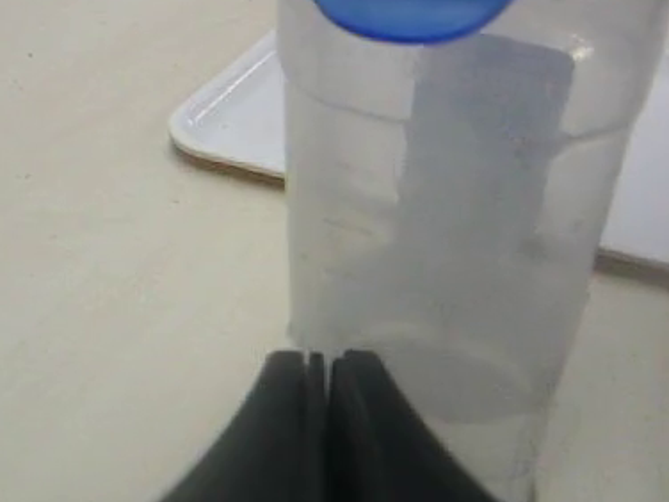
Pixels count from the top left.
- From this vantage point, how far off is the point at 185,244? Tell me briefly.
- Estimated at 33.1 cm.
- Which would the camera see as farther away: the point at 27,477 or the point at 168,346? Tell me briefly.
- The point at 168,346 is the more distant one.
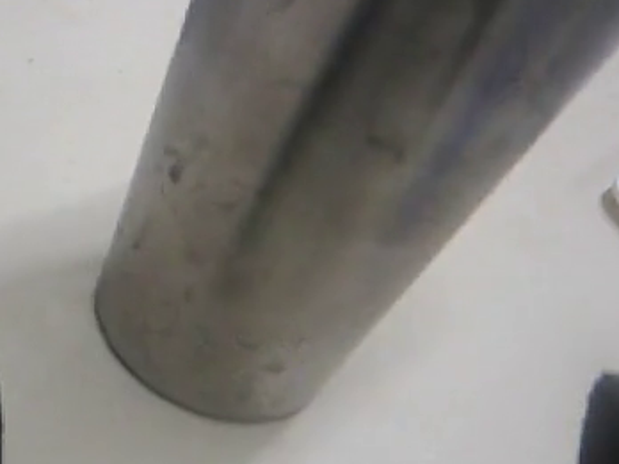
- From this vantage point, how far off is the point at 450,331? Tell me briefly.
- Estimated at 27.2 cm.
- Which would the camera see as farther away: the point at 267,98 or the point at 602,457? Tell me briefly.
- The point at 267,98 is the more distant one.
